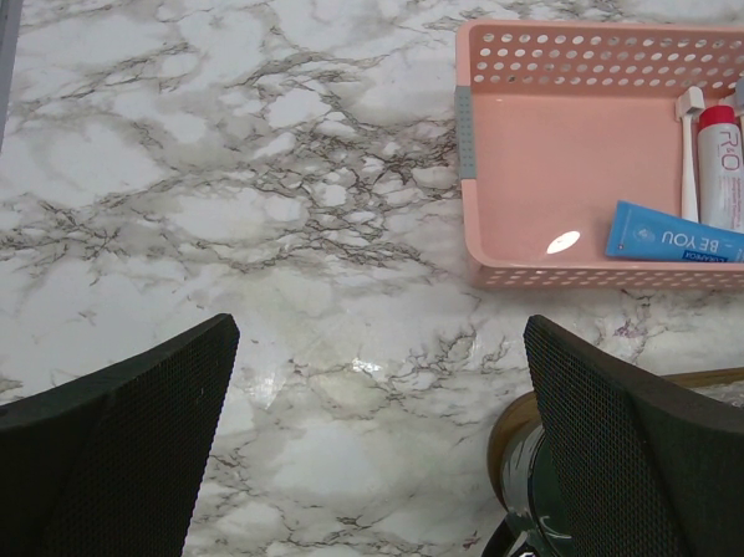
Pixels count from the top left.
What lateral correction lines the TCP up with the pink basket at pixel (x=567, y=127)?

Right: 161 mm.

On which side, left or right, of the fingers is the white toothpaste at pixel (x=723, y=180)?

Right.

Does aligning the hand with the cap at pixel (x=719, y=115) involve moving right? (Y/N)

Y.

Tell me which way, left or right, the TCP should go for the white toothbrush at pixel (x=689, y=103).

Right.

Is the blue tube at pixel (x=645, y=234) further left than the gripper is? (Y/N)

N.

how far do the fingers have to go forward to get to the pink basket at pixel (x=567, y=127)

307 mm.

